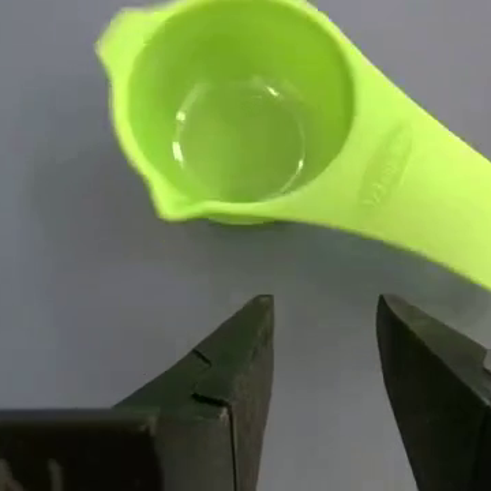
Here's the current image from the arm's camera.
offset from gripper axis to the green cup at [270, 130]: 2 cm to the left, 4 cm up.
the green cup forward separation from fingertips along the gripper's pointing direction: 5 cm.
